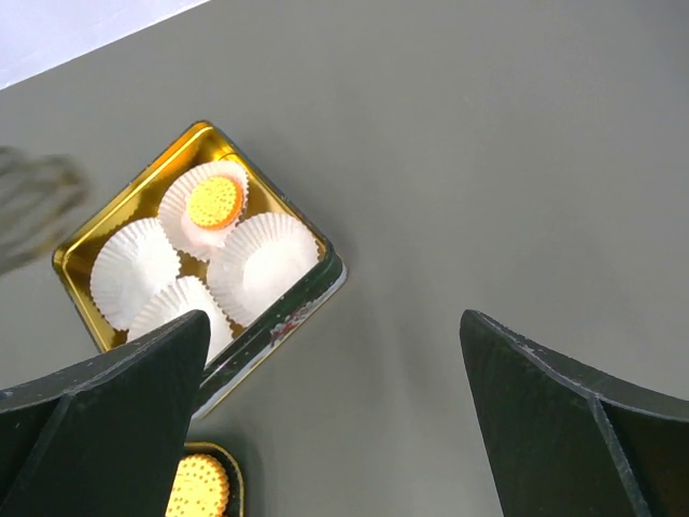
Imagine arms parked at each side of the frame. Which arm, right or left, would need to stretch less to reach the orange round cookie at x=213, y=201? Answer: left
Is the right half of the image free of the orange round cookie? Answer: yes
